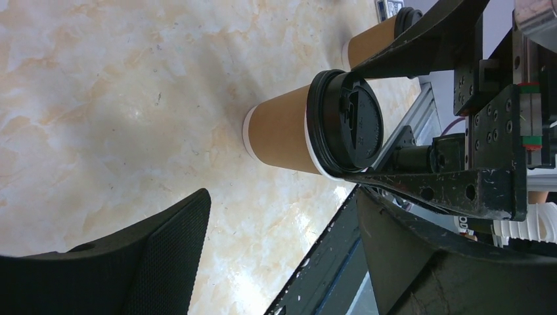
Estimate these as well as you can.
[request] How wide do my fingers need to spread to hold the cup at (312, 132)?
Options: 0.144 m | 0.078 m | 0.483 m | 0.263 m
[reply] 0.078 m
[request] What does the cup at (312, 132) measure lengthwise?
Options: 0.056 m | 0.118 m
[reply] 0.118 m
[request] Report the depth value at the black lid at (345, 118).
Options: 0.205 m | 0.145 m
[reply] 0.205 m
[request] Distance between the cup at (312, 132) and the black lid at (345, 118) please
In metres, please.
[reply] 0.026 m.
